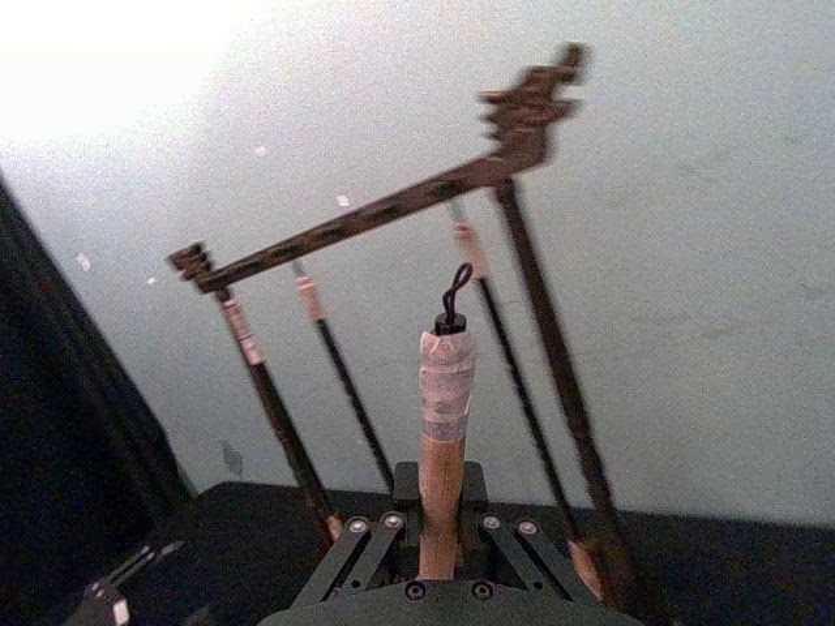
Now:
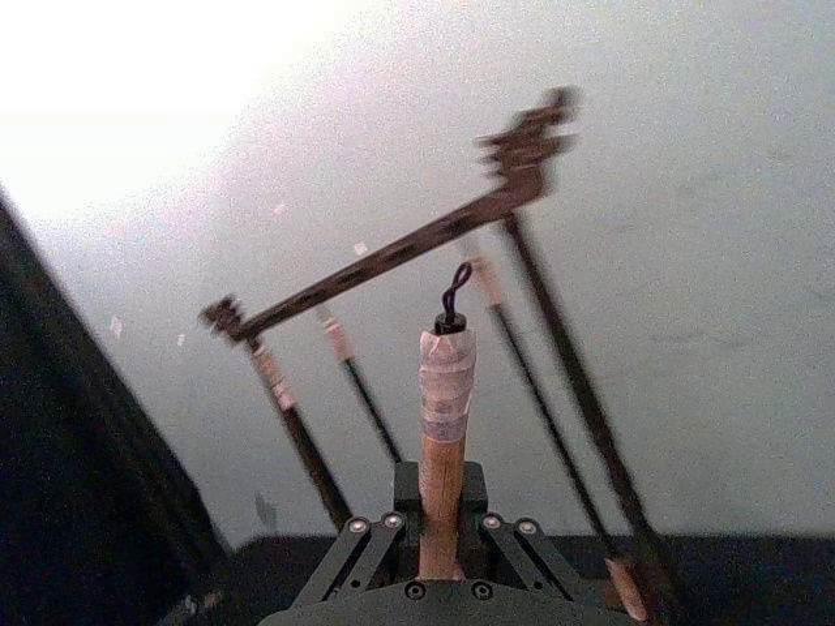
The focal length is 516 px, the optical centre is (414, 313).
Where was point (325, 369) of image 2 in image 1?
[296, 326]
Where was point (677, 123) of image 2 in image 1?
[688, 95]
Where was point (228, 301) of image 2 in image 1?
[199, 247]
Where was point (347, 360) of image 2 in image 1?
[320, 320]
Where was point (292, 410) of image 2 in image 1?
[261, 366]
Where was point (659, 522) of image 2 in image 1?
[623, 500]
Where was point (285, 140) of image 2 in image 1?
[268, 76]
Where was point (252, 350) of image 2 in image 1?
[221, 301]
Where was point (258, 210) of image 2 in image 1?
[236, 151]
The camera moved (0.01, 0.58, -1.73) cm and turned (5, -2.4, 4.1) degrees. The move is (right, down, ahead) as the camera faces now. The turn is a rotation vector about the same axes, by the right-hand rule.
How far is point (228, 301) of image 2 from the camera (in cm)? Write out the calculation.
In image 1: (199, 247)
Lens distortion: small
Without the rotation = (199, 247) rotated by (-5, 2.4, -4.1) degrees = (223, 307)
Disparity in y = 307 - 301 = 6 px, too small to triangulate
Estimated depth ~ 41.6 cm
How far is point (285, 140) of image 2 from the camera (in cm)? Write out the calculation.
In image 1: (268, 76)
Lens distortion: small
Without the rotation = (268, 76) rotated by (-5, 2.4, -4.1) degrees = (281, 140)
Disparity in x = 281 - 285 = -4 px, too small to triangulate
Estimated depth ~ 53.8 cm
